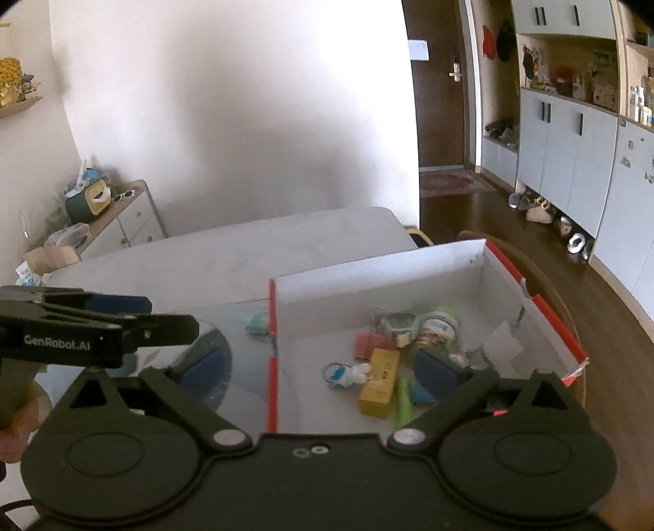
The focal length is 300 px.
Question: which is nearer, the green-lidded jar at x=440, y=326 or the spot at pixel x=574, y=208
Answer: The green-lidded jar at x=440, y=326

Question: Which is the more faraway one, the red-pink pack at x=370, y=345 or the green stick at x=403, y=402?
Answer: The red-pink pack

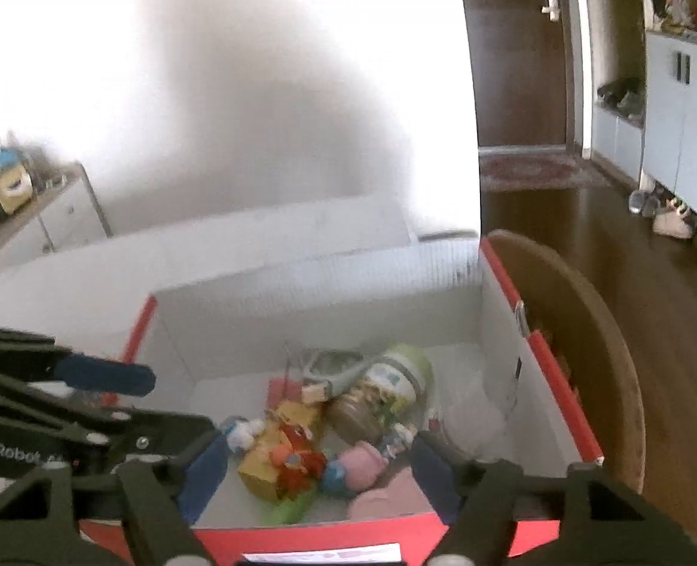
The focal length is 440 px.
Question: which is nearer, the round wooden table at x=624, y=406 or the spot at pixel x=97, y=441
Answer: The spot at pixel x=97, y=441

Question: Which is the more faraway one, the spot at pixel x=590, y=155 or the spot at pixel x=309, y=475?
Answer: The spot at pixel x=590, y=155

